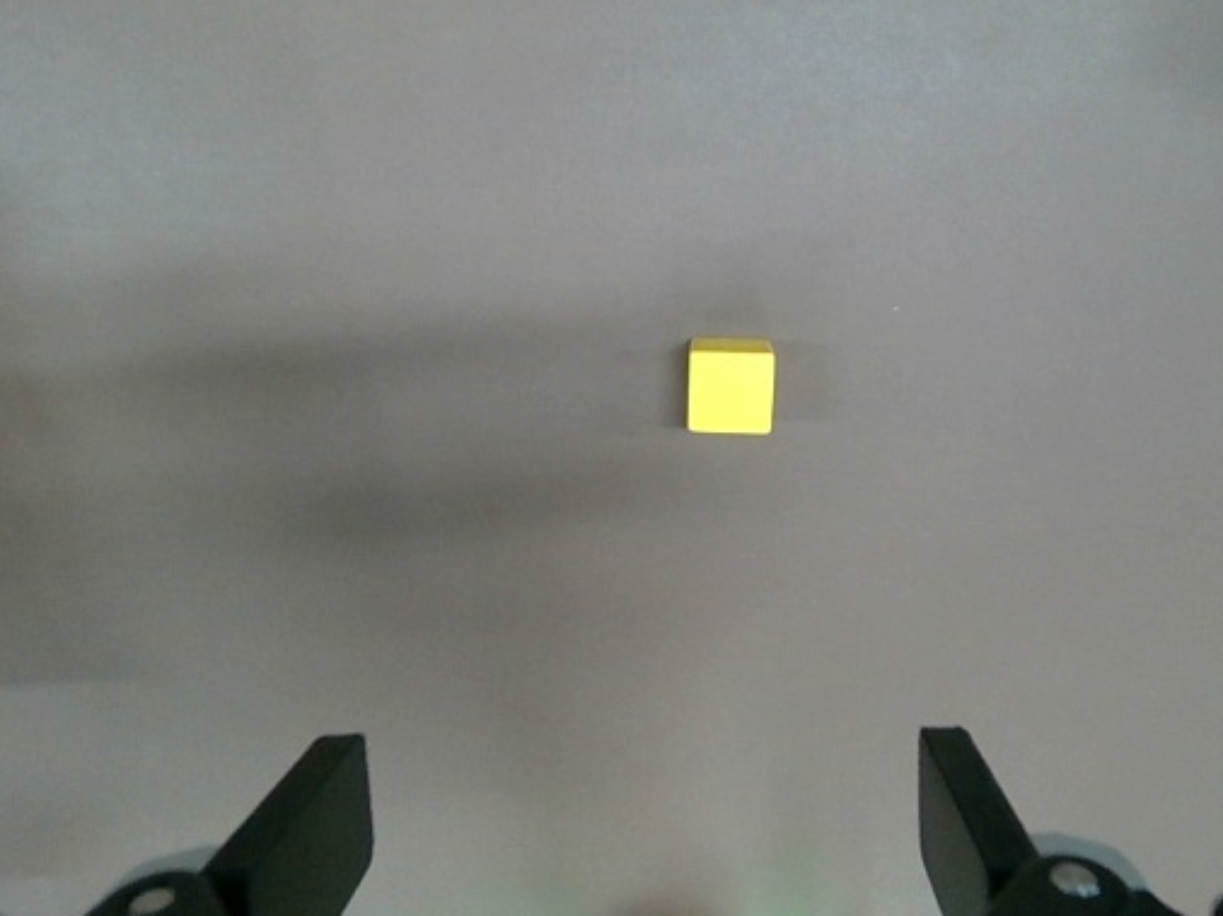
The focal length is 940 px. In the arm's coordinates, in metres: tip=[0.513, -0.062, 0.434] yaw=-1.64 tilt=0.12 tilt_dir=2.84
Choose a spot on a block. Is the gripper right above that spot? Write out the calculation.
Block: at (731, 387)
Where the gripper would land: (699, 356)
Gap right in the picture: about 0.018 m
Gap up in the picture: about -0.019 m
Picture right, in the arm's axes = (cos(yaw), sin(yaw)) = (cos(-1.64), sin(-1.64)) = (-0.069, -0.998)
Picture up, in the arm's axes = (-sin(yaw), cos(yaw)) = (0.998, -0.069)
Move = gap right * picture right + gap up * picture up = 0.018 * (-0.069, -0.998) + (-0.019) * (0.998, -0.069) = (-0.020, -0.017) m
New position = tip + move = (0.513, -0.062) + (-0.020, -0.017) = (0.493, -0.079) m
Length of the move = sqrt((-0.020)^2 + (-0.017)^2) = 0.026 m
Lined up (within 0.02 m)? 0.026 >= 0.02, so no
